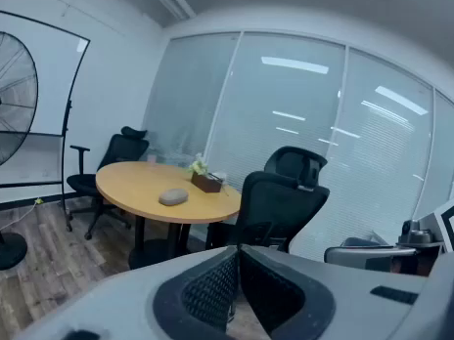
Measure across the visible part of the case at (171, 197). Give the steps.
True span ≈ 13.4 cm
Opposite edges: (158, 197), (187, 197)
Span in pixels = 187 − 158 = 29 px
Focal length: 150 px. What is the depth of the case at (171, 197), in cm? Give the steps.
Distance = focal length × true span ÷ span in pixels = 150 × 13.4 ÷ 29 = 69.3 cm
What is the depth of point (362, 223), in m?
1.008
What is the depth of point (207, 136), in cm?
144.7
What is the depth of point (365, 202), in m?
0.998
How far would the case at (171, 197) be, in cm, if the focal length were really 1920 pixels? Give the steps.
Distance = focal length × true span ÷ span in pixels = 1920 × 13.4 ÷ 29 = 887.2 cm
